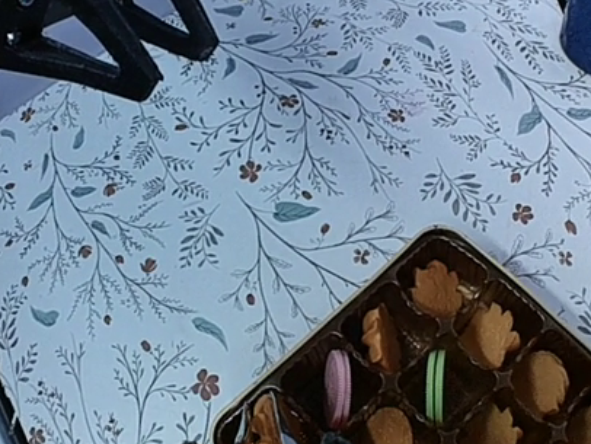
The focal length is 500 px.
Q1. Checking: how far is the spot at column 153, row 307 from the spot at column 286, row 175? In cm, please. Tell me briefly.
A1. Just about 13.7 cm.

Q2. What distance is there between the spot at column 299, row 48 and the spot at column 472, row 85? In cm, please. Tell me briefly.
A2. 16.0 cm or so.

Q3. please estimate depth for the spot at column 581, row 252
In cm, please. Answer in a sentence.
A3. I'd say 31.6 cm.

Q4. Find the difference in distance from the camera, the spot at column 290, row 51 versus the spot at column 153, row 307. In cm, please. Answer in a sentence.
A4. It's 10.8 cm farther away.

